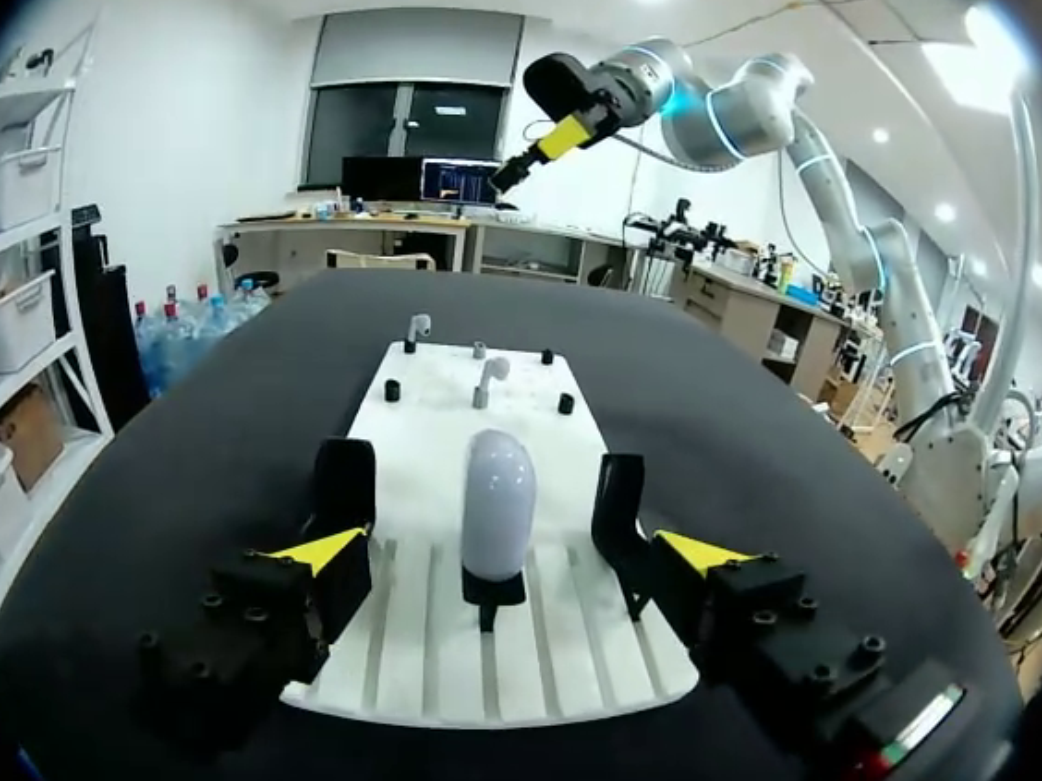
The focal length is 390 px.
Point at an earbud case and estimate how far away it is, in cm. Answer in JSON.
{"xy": [499, 493], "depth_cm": 11.7}
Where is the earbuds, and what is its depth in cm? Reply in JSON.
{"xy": [490, 370], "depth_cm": 25.7}
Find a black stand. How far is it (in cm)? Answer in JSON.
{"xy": [486, 593], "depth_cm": 11.5}
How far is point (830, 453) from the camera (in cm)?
28.0
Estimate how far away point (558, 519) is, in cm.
18.2
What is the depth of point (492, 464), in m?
0.122
